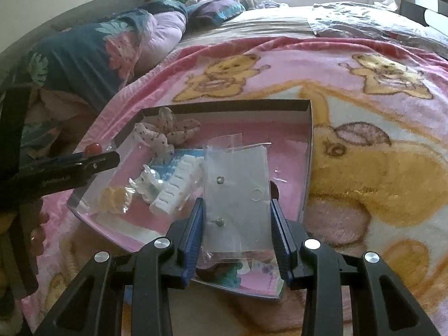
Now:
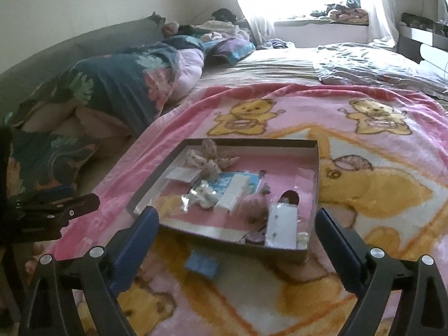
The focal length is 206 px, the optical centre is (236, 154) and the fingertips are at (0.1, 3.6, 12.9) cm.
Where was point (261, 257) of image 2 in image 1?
[214, 289]
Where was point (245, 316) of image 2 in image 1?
out of view
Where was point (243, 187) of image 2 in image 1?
[192, 175]
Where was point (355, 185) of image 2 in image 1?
[368, 169]
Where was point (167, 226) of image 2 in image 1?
[94, 229]
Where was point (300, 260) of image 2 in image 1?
[272, 300]
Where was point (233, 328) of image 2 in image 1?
out of view
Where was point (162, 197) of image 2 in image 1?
[109, 187]
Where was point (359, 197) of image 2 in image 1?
[374, 188]
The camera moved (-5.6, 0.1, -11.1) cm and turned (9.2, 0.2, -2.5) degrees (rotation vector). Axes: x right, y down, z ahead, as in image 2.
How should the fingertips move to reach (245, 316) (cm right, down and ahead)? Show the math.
Match in image 1: out of view, so can't triangulate
Depth ≈ 17.7 cm
Right of the camera ≈ 1.0 cm
Down from the camera ≈ 18.1 cm
From the fingertips = (right, down, depth) − fingertips = (1.0, 18.1, 17.7) − (0.1, 3.6, 12.9) = (0.9, 14.5, 4.8) cm
Between the fingers? no
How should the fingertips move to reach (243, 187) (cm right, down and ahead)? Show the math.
Match in image 1: (192, 175)
Lens distortion: small
With the camera's turn undone = (192, 175) rotated by (-9.2, -0.2, 2.5) degrees = (188, 207)
Shift in x = 188 − 243 = -55 px
Pixels from centre = 188 − 236 = -48 px
Depth = (focal length × move right − pixels from centre × move ahead) / shift = (206 × (-5.6) − (-48) × (-11.1)) / (-55) = (-1153.6 − 532.8) / (-55) = -1686.4 / (-55) = 30.7 cm
Right of the camera = (x − centre x) × depth / focal length = (243 − 236) × 30.7 / 206 = 1.0 cm
Down from the camera = (y − centre y) × depth / focal length = (187 − 154) × 30.7 / 206 = 4.9 cm
From the fingertips = (right, down, depth) − fingertips = (1.0, 4.9, 30.7) − (0.1, 3.6, 12.9) = (0.9, 1.3, 17.8) cm
Between the fingers? no
